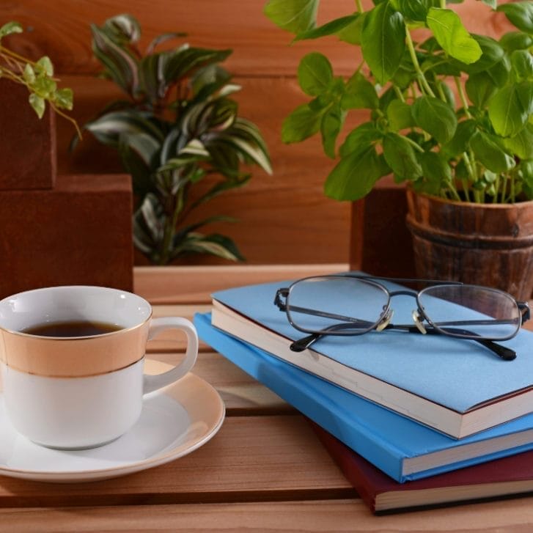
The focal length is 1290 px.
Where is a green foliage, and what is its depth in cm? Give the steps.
Pixel: (174, 135)
Endpoints: (133, 17), (205, 252)
Span in the image = √((205 − 133)² + (252 − 17)²) = 246 px
True span ≈ 23.9 cm
Distance = focal length × true span ÷ span in the image = 1290 × 23.9 ÷ 246 = 125.3 cm
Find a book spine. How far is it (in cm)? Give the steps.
Pixel: (303, 397)
Endpoints: (194, 318), (404, 478)
Span in the image = √((404 − 194)² + (478 − 318)²) = 264 px
True span ≈ 13.6 cm
Distance = focal length × true span ÷ span in the image = 1290 × 13.6 ÷ 264 = 66.5 cm
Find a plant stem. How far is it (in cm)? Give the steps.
Pixel: (171, 228)
Endpoints: (161, 264), (181, 189)
Span in the image = √((181 − 161)² + (264 − 189)²) = 78 px
True span ≈ 7.7 cm
Distance = focal length × true span ÷ span in the image = 1290 × 7.7 ÷ 78 = 127.3 cm
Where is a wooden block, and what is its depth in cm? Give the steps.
Pixel: (382, 232)
Endpoints: (381, 179), (383, 275)
Span in the image = √((383 − 381)² + (275 − 179)²) = 96 px
True span ≈ 6.7 cm
Distance = focal length × true span ÷ span in the image = 1290 × 6.7 ÷ 96 = 90.0 cm
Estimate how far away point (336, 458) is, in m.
0.635
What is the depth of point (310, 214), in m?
1.373
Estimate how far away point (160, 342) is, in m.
0.780
